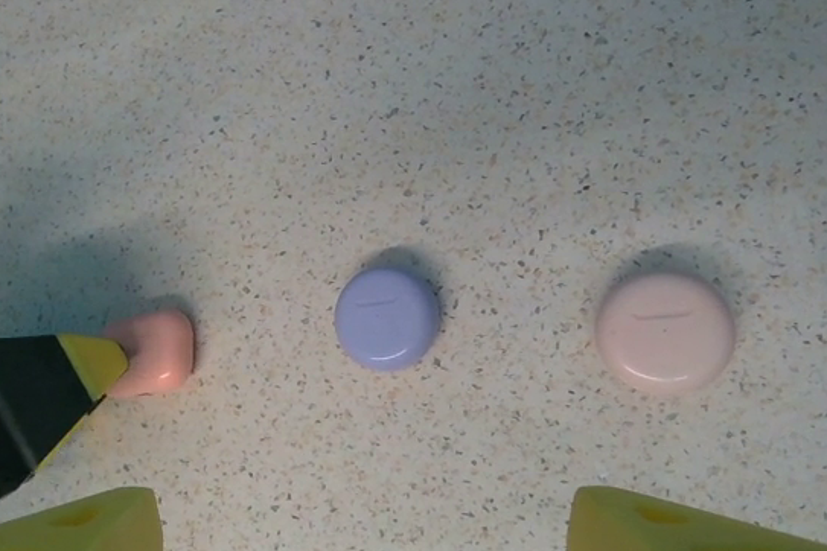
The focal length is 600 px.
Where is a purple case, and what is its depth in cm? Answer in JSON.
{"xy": [386, 318], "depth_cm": 26.8}
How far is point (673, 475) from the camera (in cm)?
23.5
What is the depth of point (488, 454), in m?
0.263
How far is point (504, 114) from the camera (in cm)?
28.2
